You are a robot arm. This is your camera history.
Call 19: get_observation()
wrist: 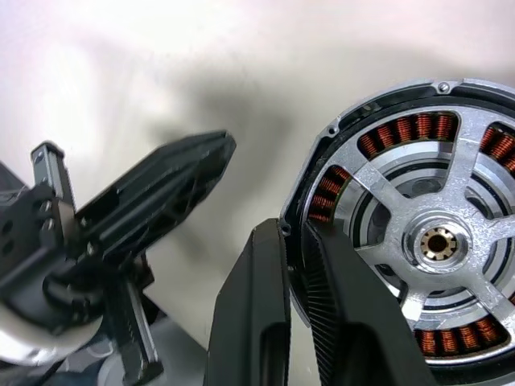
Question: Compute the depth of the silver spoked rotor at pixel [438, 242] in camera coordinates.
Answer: 8.7 centimeters.

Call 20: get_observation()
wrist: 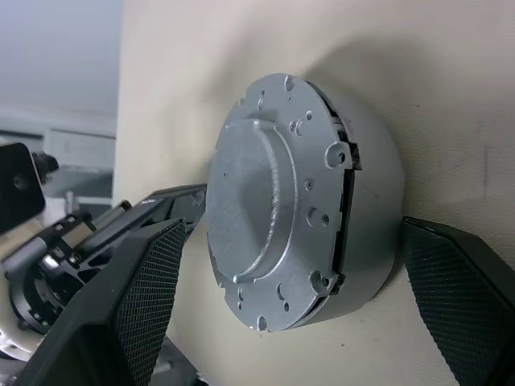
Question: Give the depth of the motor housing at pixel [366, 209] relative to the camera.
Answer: 8.3 centimeters.

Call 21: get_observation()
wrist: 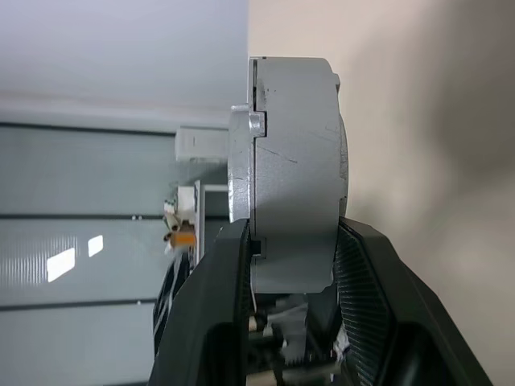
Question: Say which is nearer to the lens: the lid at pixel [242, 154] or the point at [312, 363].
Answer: The lid at pixel [242, 154].

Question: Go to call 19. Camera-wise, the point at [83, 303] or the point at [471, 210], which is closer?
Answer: The point at [471, 210].

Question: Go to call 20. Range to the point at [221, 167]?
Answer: 12.6 centimeters.

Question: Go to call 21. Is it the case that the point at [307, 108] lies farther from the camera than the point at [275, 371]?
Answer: No.

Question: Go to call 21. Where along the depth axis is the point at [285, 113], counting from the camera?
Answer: 8.9 centimeters.

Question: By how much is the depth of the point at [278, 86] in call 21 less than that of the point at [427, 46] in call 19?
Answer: 3.9 centimeters.

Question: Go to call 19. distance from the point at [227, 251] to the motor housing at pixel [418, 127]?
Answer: 11.5 centimeters.

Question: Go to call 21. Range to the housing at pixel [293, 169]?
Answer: 8.6 centimeters.

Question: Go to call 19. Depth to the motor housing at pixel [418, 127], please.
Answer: 9.2 centimeters.

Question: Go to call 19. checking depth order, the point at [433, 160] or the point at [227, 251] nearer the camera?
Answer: The point at [433, 160].

